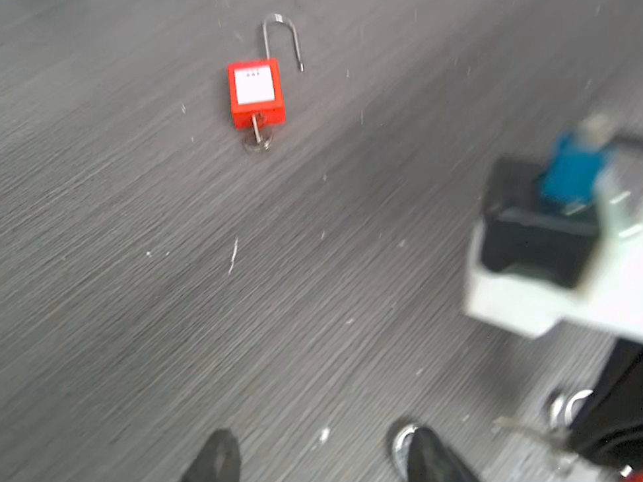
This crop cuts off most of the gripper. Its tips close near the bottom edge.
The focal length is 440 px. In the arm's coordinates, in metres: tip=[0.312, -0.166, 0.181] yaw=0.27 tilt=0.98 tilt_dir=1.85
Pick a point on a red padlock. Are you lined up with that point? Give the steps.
Red padlock: at (255, 94)
Going straight down, the gripper lands at: (321, 465)
Offset right in the image ≈ -0.045 m
Offset up in the image ≈ 0.226 m
Image right, in the arm's axes = (cos(yaw), sin(yaw)) = (cos(0.27), sin(0.27)) = (0.964, 0.267)
Image up, in the arm's axes = (-sin(yaw), cos(yaw)) = (-0.267, 0.964)
Move = offset right × image right + offset up × image up = -0.045 × (0.964, 0.267) + 0.226 × (-0.267, 0.964) = (-0.104, 0.206) m
Goal = tip + move = (0.312, -0.166) + (-0.104, 0.206) = (0.208, 0.040) m
Length of the move = √((-0.104)² + 0.206²) = 0.231 m
Lined up (within 0.02 m)? 0.231 ≥ 0.02, so no
